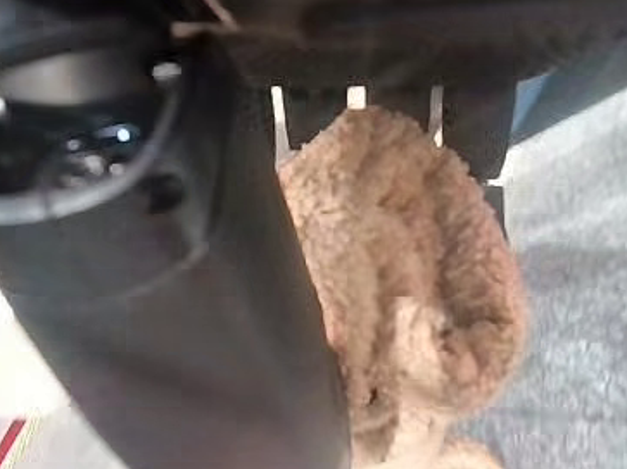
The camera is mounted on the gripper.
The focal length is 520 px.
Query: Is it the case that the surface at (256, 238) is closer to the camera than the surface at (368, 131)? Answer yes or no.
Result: yes
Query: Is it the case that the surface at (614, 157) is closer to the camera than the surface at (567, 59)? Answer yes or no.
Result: no
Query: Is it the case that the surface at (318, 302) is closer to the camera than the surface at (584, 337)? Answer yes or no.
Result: yes
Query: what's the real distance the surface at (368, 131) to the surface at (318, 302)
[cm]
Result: 3.5 cm
